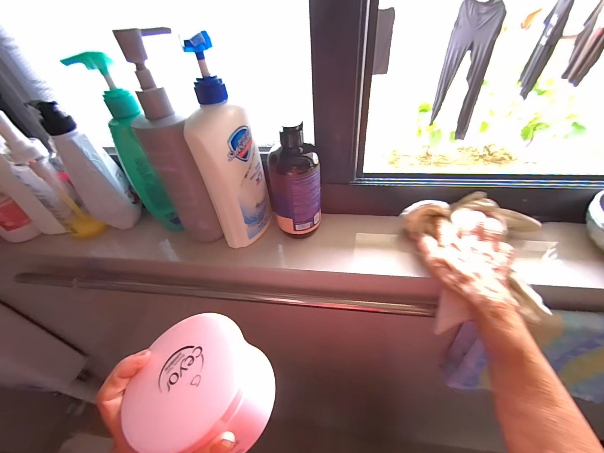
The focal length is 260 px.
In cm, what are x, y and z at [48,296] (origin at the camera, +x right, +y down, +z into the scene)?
(-63.3, 17.4, 63.8)

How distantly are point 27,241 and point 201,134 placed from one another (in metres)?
0.45

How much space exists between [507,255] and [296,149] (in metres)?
0.30

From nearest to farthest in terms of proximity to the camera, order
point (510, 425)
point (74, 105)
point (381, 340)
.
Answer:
point (510, 425), point (74, 105), point (381, 340)

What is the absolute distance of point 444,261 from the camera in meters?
0.31

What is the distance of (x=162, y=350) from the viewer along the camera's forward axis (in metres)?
0.23

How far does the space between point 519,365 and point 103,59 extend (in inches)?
21.25

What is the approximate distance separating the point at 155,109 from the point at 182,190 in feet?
0.34

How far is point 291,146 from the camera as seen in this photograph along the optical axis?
1.069 ft

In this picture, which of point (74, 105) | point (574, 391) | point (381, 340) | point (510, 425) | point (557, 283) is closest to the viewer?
point (510, 425)

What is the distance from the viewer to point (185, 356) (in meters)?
0.22

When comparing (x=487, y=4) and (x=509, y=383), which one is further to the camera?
(x=487, y=4)

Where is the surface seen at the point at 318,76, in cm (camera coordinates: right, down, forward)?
(2.0, -18.9, 32.2)

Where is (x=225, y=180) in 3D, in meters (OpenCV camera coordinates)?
(-0.095, -0.057, 0.318)

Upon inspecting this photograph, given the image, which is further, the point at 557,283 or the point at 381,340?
the point at 381,340

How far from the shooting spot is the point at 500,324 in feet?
0.83

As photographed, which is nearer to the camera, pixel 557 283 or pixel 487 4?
pixel 557 283

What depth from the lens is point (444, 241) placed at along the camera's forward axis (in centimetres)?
33.6

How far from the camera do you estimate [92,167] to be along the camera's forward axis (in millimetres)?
383

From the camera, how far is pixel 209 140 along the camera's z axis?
28.4 cm

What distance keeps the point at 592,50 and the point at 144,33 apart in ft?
9.02

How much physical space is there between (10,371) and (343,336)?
1172 mm

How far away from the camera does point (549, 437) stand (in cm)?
20.7
